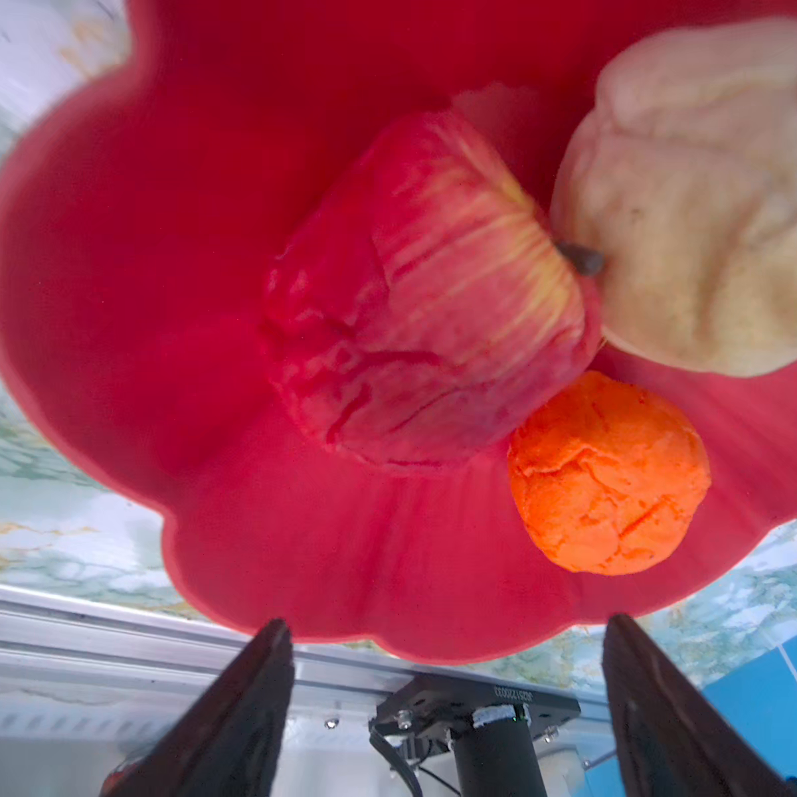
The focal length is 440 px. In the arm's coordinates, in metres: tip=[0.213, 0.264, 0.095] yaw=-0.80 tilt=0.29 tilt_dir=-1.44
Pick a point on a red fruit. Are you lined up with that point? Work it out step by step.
Red fruit: at (431, 311)
Where the gripper would land: (384, 396)
Gap right in the image ≈ 0.003 m
Gap up in the image ≈ 0.063 m
Image right, in the arm's axes = (cos(yaw), sin(yaw)) = (cos(-0.80), sin(-0.80)) = (0.697, -0.717)
Image up, in the arm's axes = (-sin(yaw), cos(yaw)) = (0.717, 0.697)
Move = gap right × image right + gap up × image up = 0.003 × (0.697, -0.717) + 0.063 × (0.717, 0.697) = (0.047, 0.042) m
Target = tip + move = (0.213, 0.264) + (0.047, 0.042) = (0.260, 0.306) m
Distance to move = √(0.047² + 0.042²) = 0.063 m
Lined up (within 0.02 m)? 0.063 ≥ 0.02, so no
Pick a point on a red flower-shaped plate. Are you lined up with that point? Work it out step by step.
Red flower-shaped plate: at (147, 200)
Where the gripper would land: (384, 396)
Gap right in the image ≈ -0.042 m
Gap up in the image ≈ 0.076 m
Image right, in the arm's axes = (cos(yaw), sin(yaw)) = (cos(-0.80), sin(-0.80)) = (0.697, -0.717)
Image up, in the arm's axes = (-sin(yaw), cos(yaw)) = (0.717, 0.697)
Move = gap right × image right + gap up × image up = -0.042 × (0.697, -0.717) + 0.076 × (0.717, 0.697) = (0.025, 0.083) m
Target = tip + move = (0.213, 0.264) + (0.025, 0.083) = (0.238, 0.347) m
Distance to move = √(0.025² + 0.083²) = 0.087 m
Lined up (within 0.02 m)? 0.087 ≥ 0.02, so no
